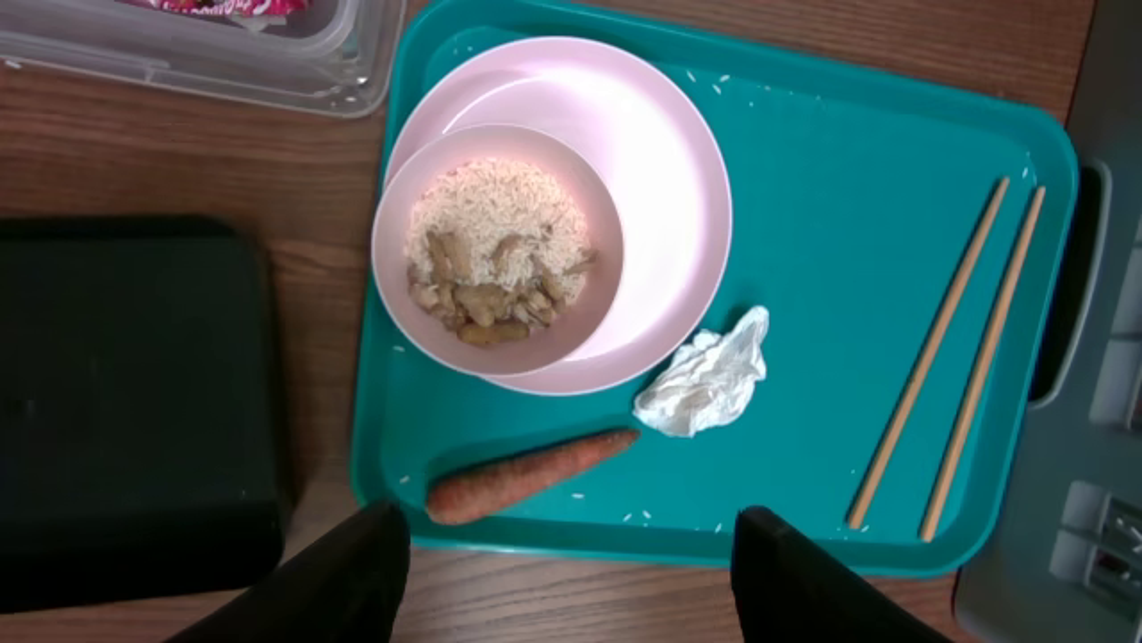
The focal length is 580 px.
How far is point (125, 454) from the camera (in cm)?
30.7
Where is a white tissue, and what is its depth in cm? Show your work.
Pixel: (696, 399)
Edge pixels: (666, 433), (768, 311)
Apparent size = sqrt((768 - 666)**2 + (433 - 311)**2) = 159 px
Real size ~ 9.1 cm
Distance from the camera = focal length * real size / apparent size = 580 * 9.1 / 159 = 33.2 cm
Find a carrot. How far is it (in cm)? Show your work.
Pixel: (470, 493)
Edge pixels: (426, 510), (635, 440)
Apparent size = sqrt((635 - 426)**2 + (510 - 440)**2) = 220 px
Real size ~ 12.4 cm
Distance from the camera = focal length * real size / apparent size = 580 * 12.4 / 220 = 32.7 cm
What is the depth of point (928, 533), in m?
0.387
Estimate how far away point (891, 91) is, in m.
0.334
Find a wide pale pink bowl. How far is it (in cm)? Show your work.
Pixel: (505, 141)
Edge pixels: (372, 250), (623, 250)
Apparent size = 623 - 372 = 251 px
Real size ~ 12.1 cm
Distance from the camera = focal length * real size / apparent size = 580 * 12.1 / 251 = 28.0 cm
